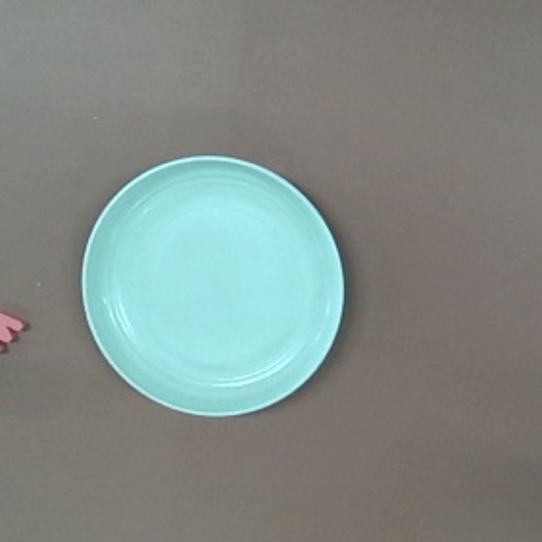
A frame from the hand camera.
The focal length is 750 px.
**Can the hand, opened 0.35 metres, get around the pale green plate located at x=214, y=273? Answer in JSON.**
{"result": true}

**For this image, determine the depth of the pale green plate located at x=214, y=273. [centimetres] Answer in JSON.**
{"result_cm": 57.7}

